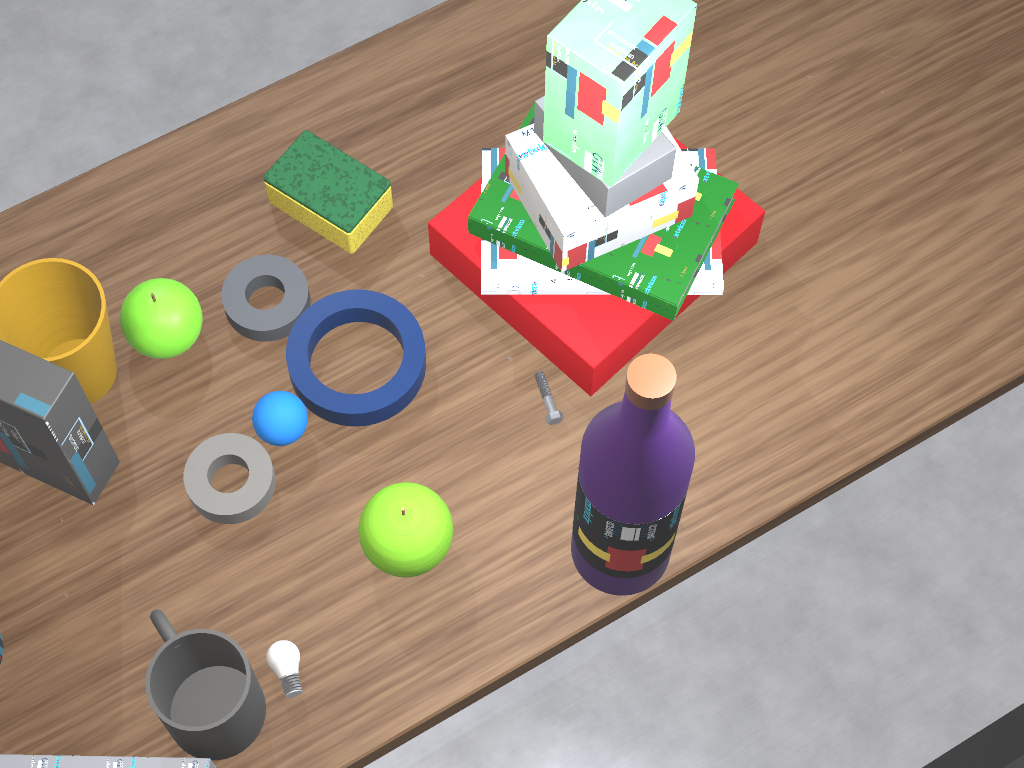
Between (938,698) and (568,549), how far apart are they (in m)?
0.850

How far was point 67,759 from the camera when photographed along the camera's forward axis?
1203 mm

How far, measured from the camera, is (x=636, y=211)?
1.287 meters

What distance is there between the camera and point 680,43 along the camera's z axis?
117.0 centimetres

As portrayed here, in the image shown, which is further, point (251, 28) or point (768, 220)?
point (251, 28)

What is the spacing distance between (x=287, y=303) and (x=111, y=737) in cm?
36.4

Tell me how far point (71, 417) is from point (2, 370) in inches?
2.32

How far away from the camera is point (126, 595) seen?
50.94 inches

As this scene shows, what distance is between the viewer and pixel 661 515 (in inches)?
45.54

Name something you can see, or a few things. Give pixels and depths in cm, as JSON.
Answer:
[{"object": "bulb", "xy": [285, 666], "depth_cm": 124.9}]

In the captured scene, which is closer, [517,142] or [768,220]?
[517,142]

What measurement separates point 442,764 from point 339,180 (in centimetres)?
81.5

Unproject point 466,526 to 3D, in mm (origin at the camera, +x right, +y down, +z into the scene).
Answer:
(-35, 109, 1319)

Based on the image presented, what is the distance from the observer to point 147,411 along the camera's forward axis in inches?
53.51

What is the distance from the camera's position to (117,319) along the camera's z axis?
1.394 m

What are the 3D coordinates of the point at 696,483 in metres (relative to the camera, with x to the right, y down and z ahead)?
(0.143, 0.077, 1.335)

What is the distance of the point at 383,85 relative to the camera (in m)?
1.494

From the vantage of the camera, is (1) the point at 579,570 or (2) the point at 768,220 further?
(2) the point at 768,220
